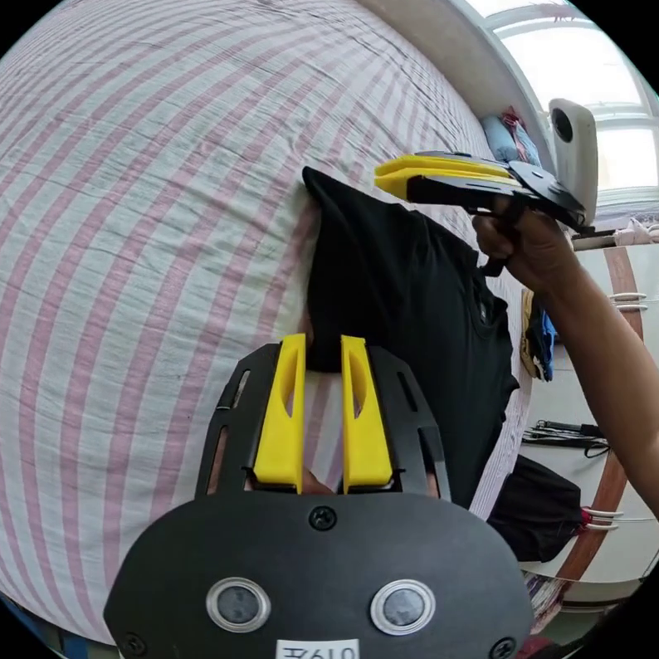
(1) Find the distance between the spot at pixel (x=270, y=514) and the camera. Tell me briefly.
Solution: The camera is 0.045 m from the spot at pixel (x=270, y=514).
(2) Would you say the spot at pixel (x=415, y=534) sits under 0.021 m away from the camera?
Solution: no
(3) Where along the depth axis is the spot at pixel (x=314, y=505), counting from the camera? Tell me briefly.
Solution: That's 0.047 m.
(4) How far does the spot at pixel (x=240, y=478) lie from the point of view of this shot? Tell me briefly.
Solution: Roughly 0.058 m.
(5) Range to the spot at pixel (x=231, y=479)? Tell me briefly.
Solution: Maybe 0.057 m.
